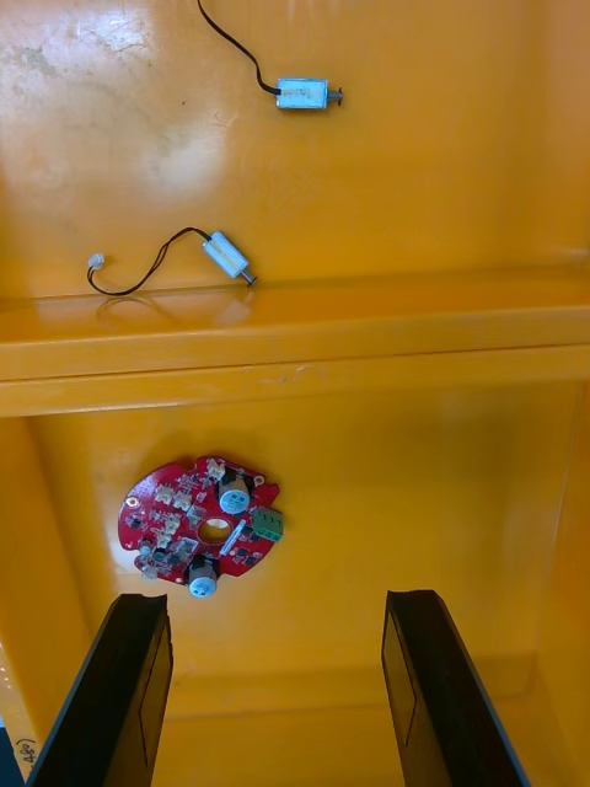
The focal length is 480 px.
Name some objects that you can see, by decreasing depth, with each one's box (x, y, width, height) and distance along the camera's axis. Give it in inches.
- red circuit board: [118, 456, 163, 128]; 10.6 in
- yellow plastic bin: [0, 0, 590, 787]; 7.7 in

